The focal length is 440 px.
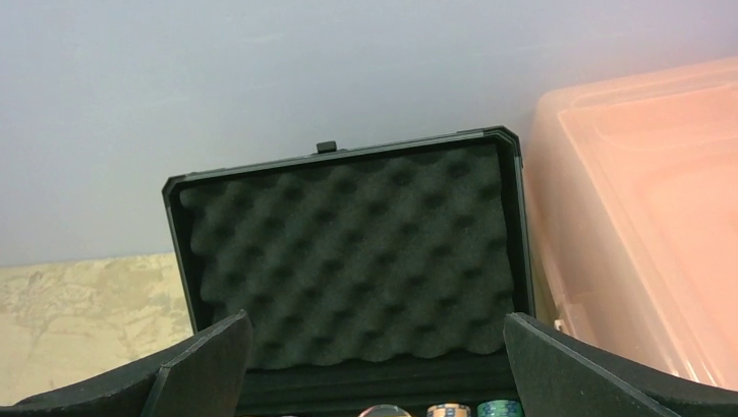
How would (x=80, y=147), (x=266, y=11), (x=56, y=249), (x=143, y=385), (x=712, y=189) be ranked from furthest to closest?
(x=56, y=249) > (x=80, y=147) > (x=266, y=11) > (x=712, y=189) > (x=143, y=385)

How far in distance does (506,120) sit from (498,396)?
26.3 centimetres

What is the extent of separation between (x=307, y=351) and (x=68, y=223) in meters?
0.42

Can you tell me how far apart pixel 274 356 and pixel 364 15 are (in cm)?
32.9

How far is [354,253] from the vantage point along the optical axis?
1.339ft

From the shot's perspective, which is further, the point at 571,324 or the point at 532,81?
the point at 532,81

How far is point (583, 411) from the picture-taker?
0.09 m

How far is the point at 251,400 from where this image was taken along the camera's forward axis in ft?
1.40

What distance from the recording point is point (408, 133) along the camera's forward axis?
463 millimetres

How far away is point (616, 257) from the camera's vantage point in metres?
0.28

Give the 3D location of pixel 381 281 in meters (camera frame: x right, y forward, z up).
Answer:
(0.012, 0.408, -0.067)

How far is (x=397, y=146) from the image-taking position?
0.38m

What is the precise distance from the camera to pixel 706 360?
8.79 inches

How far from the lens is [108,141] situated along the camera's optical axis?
50.7 cm

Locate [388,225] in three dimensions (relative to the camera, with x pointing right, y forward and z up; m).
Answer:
(0.018, 0.399, -0.015)

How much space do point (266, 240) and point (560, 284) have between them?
26.5 cm

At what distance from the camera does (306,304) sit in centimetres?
42.3

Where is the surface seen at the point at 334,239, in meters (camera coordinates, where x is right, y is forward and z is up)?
(-0.031, 0.409, -0.029)

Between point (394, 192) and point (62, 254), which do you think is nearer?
point (394, 192)

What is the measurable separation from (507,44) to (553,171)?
0.393 ft

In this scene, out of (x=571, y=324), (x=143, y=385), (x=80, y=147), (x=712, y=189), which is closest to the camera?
(x=143, y=385)

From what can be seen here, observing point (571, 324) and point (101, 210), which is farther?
point (101, 210)

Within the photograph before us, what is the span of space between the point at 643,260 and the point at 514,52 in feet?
0.71
